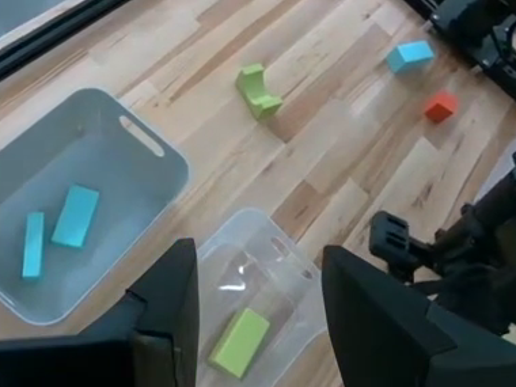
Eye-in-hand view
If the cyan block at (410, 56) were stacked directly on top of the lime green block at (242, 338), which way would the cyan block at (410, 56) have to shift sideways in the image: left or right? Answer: Left.
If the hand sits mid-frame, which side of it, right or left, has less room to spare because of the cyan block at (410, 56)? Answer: Right.
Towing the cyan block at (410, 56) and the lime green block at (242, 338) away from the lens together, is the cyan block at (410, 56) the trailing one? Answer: No.
